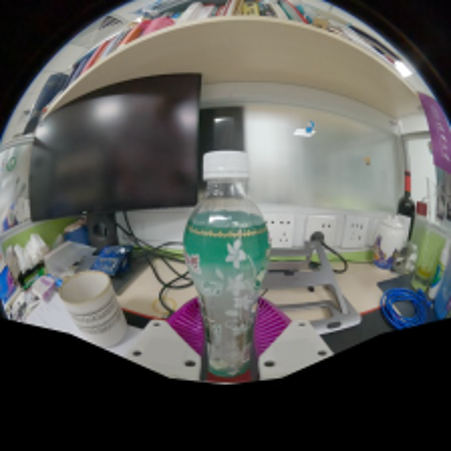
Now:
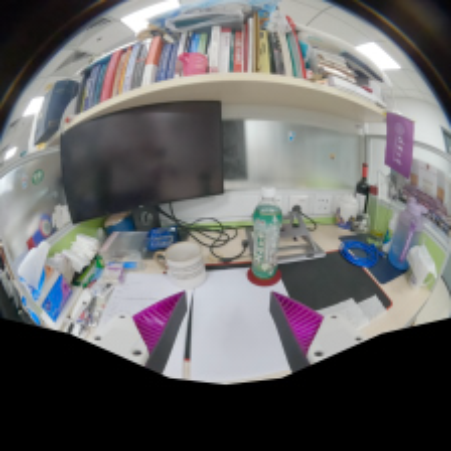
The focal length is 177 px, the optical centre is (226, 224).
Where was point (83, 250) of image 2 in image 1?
[31, 251]
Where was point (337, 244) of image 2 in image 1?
[376, 297]
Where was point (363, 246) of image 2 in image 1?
[411, 296]
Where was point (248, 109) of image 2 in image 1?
[246, 90]
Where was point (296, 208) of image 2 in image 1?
[317, 236]
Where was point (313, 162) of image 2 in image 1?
[342, 167]
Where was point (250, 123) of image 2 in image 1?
[248, 108]
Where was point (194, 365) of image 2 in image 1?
out of view
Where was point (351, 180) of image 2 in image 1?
[389, 198]
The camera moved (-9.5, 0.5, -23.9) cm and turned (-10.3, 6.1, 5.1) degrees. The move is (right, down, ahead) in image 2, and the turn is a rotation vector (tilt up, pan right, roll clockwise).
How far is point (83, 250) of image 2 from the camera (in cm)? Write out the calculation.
Same point in image 1: (31, 251)
Lens distortion: too large to triangulate
Depth by eye ~ 40.8 cm
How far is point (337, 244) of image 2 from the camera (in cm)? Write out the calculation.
Same point in image 1: (376, 297)
Lens distortion: too large to triangulate
Depth by eye ~ 52.0 cm
